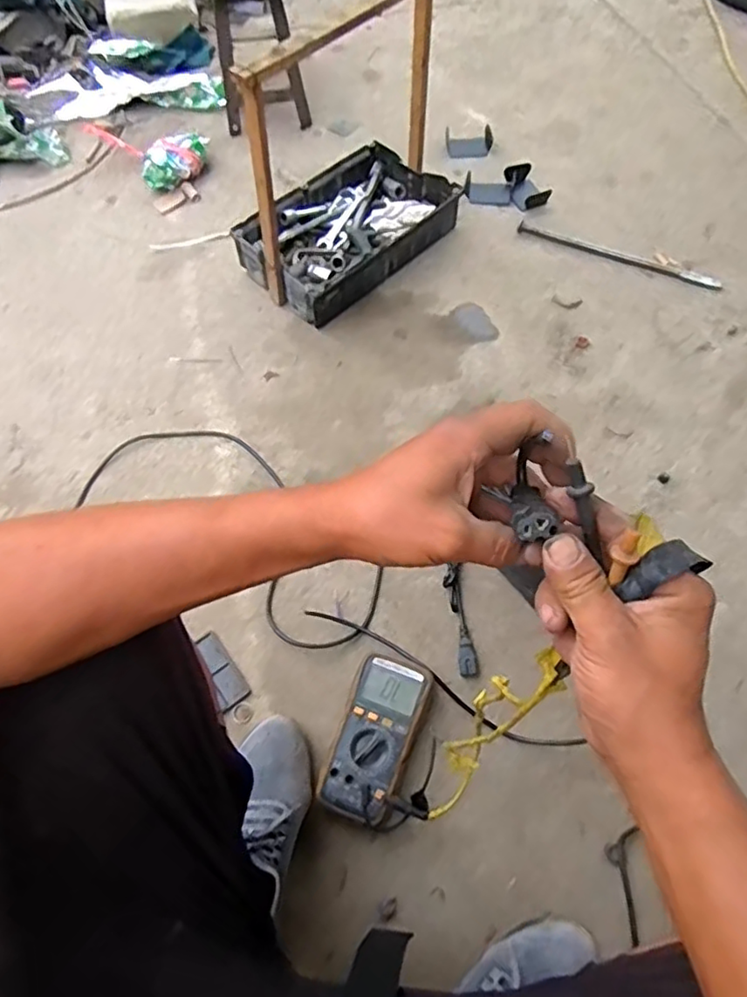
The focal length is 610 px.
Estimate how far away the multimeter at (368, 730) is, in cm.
71.8
